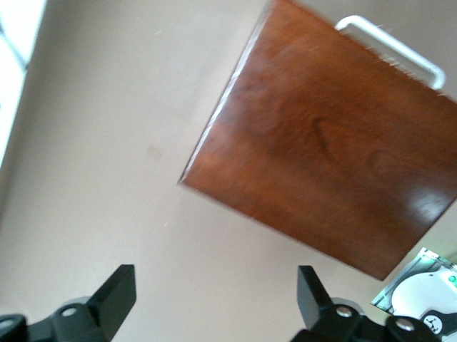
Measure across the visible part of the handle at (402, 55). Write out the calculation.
Real span ~ 16.3 cm
Endpoints: (343, 19), (444, 82)
Span in the image = sqrt((444 - 343)**2 + (82 - 19)**2) = 119 px
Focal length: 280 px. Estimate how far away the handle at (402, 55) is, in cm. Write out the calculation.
Distance from the camera = focal length * real span / span in the image = 280 * 16.3 / 119 = 38.4 cm
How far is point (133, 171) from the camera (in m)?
0.594
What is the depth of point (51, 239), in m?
0.659
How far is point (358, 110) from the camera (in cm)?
33.5
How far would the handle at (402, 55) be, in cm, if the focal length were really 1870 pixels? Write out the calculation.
Distance from the camera = focal length * real span / span in the image = 1870 * 16.3 / 119 = 256.1 cm
